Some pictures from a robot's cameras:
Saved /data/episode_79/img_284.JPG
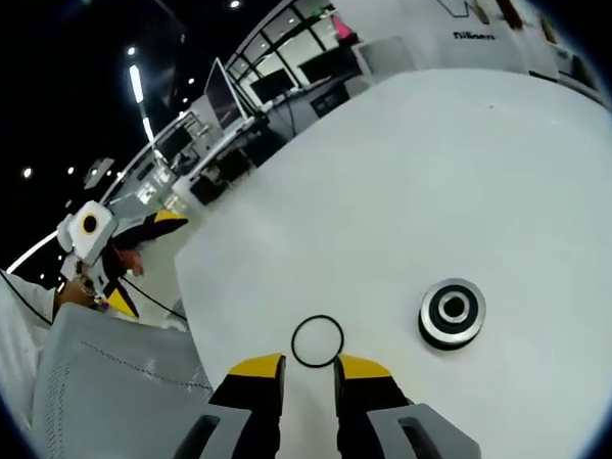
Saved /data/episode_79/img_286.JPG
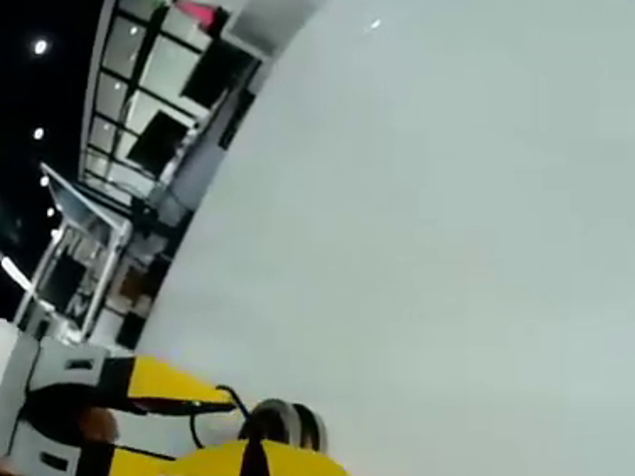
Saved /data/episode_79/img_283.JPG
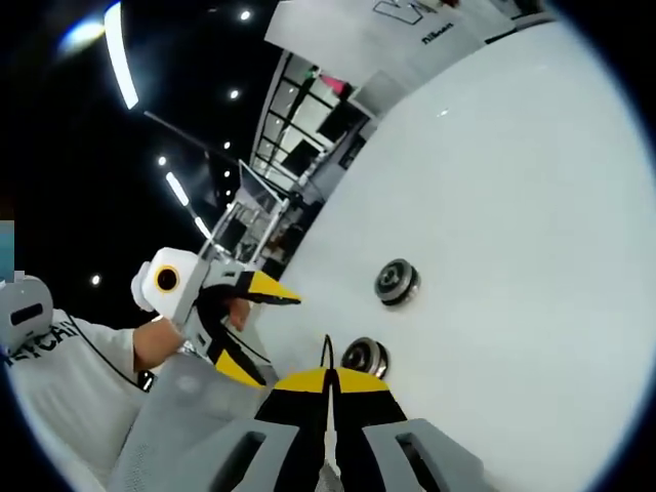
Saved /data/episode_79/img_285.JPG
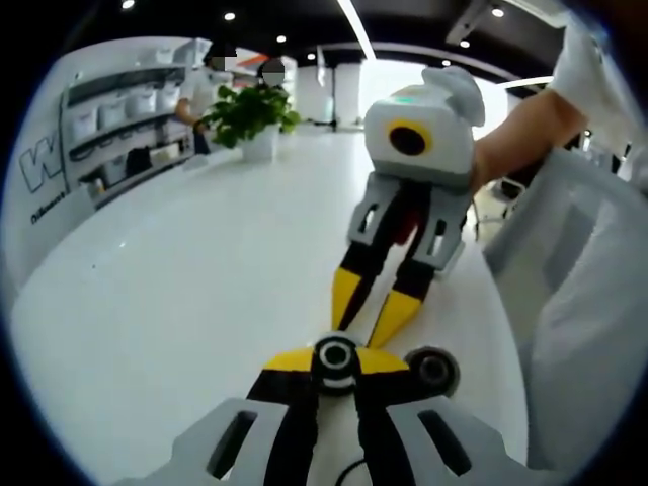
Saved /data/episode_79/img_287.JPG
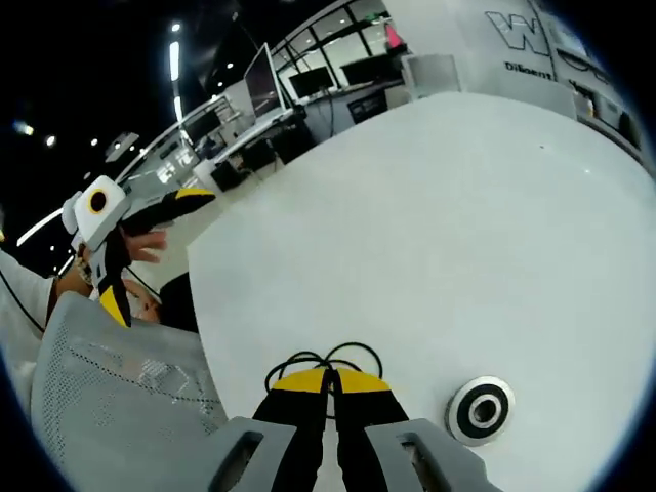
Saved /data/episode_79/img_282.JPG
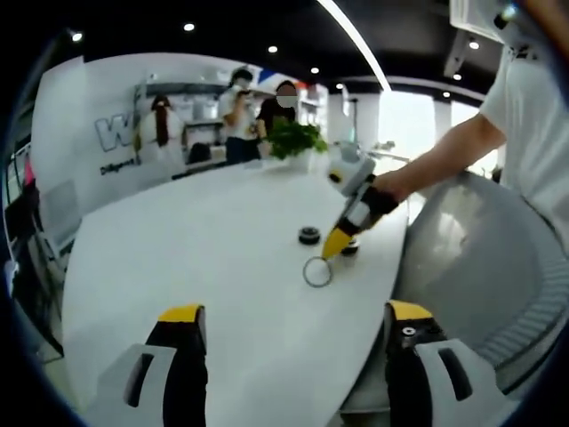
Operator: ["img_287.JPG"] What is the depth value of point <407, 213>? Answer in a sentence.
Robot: That's 0.221 m.
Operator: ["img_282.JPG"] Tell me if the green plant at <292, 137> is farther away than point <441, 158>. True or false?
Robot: True.
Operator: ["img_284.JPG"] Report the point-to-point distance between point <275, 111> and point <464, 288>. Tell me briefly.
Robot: Just about 2.314 m.
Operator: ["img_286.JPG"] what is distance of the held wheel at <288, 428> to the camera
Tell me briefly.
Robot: 0.128 m.
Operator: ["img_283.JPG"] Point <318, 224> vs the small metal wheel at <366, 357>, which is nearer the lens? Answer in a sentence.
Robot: The nearer one is the small metal wheel at <366, 357>.
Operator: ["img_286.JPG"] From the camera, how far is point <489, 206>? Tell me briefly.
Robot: Close to 0.134 m.
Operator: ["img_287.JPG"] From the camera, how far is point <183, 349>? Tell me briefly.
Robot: Somewhere near 0.195 m.
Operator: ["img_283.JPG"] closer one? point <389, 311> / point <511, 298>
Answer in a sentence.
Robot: Point <511, 298> is nearer the lens.
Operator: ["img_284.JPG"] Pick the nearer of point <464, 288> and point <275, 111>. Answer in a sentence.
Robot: That would be point <464, 288>.
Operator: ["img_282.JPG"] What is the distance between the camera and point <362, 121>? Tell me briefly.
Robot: Maybe 4.746 m.
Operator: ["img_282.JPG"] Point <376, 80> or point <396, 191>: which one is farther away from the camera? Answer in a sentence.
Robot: That's point <376, 80>.
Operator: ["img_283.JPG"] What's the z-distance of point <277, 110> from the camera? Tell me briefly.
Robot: About 3.288 m from the camera.
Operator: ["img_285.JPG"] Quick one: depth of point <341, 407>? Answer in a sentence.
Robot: It's roughly 0.107 m from the lens.
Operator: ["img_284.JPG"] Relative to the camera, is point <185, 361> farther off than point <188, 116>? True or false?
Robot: False.
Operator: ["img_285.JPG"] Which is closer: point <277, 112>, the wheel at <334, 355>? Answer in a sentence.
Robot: It's the wheel at <334, 355>.
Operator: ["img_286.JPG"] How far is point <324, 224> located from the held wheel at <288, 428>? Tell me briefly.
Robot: 0.139 m
